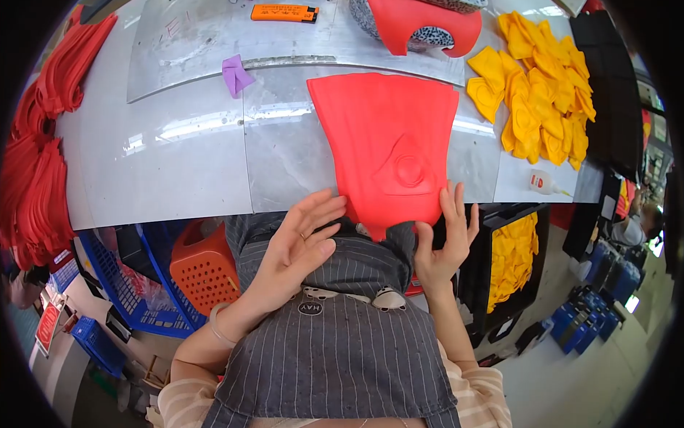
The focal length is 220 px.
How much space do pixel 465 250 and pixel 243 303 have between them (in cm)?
28.6

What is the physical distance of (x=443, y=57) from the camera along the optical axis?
22.8cm

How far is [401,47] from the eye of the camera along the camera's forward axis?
0.181 metres

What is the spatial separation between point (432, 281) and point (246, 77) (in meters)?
0.365

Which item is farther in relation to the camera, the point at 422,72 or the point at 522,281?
the point at 522,281

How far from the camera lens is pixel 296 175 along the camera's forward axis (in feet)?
0.925

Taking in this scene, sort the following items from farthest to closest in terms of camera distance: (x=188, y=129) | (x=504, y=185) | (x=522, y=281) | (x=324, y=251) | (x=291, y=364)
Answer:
(x=522, y=281)
(x=504, y=185)
(x=188, y=129)
(x=324, y=251)
(x=291, y=364)

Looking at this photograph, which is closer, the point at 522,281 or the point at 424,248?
the point at 424,248

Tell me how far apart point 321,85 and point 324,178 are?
0.120m

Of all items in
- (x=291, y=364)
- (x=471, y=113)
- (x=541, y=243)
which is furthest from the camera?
(x=541, y=243)

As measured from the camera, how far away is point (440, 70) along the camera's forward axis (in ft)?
0.774

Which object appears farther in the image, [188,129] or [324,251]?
[188,129]

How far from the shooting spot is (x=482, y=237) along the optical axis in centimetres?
61.8

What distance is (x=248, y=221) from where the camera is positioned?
1.158 ft

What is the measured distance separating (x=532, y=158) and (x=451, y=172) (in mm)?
213

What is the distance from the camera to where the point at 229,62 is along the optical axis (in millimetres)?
198

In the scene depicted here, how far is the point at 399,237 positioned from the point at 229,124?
1.060 ft

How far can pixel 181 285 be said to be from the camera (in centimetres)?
64.6

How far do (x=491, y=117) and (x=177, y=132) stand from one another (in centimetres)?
46.3

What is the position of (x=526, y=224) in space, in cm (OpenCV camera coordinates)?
(68.2, 3.0, 61.2)

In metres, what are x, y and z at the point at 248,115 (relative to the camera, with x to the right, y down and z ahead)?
(-0.116, -0.124, 0.244)

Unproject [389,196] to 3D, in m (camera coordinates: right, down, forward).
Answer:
(0.052, -0.020, 0.243)

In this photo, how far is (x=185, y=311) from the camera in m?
0.782
